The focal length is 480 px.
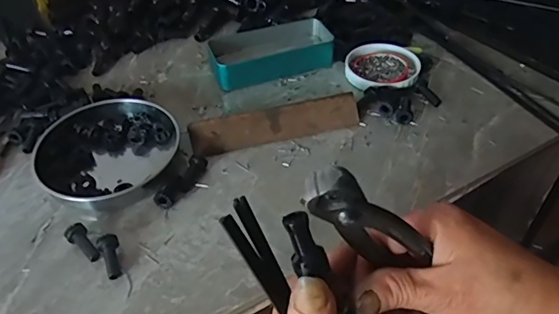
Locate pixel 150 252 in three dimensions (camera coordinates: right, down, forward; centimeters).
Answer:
(-11.3, 8.3, 41.8)

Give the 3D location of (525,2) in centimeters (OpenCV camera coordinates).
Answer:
(31.3, -19.6, 60.8)

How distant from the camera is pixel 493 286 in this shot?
24.5 centimetres

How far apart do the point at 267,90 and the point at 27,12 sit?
39.6cm

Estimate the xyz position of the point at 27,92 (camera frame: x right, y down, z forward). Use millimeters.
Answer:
(-308, -79, 584)

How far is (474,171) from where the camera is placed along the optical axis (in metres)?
0.479

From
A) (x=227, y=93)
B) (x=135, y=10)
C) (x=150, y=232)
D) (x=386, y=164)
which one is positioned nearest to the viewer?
(x=150, y=232)

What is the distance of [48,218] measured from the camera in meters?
0.452

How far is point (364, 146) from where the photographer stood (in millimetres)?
506

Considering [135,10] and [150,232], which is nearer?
[150,232]

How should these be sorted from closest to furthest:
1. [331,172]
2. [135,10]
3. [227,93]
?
1. [331,172]
2. [227,93]
3. [135,10]

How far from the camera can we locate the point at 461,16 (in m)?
0.688

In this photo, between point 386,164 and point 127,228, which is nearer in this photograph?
point 127,228

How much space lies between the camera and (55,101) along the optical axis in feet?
1.847

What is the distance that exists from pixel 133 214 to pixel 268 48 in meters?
0.300

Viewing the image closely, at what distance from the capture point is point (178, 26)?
0.701 metres

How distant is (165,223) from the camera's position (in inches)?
17.39

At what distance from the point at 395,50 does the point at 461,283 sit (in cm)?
42.3

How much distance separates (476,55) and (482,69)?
26 mm

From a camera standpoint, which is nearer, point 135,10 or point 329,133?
point 329,133

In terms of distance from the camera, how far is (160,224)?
441mm

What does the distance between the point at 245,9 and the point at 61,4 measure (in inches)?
12.09

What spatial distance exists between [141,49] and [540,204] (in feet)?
2.506
